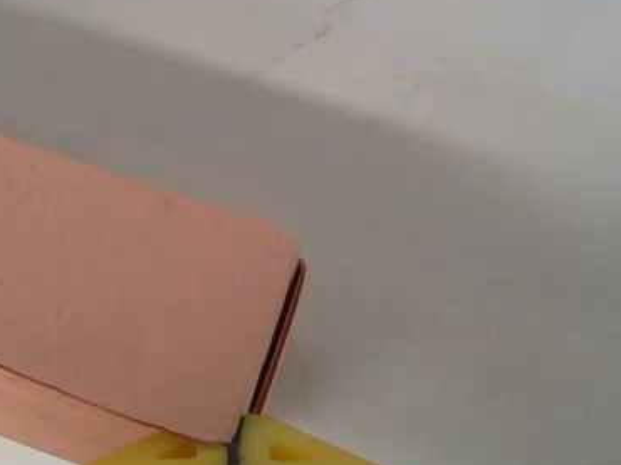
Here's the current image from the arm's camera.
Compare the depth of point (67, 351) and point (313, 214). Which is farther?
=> Point (313, 214) is further away.
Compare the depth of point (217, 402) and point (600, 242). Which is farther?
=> Point (600, 242) is further away.
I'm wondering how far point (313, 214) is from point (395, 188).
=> Estimated: 3cm.
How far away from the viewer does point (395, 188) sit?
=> 21cm, roughly.
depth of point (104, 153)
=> The depth is 21cm.
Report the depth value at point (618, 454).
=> The depth is 20cm.
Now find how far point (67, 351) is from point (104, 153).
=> About 13cm apart.
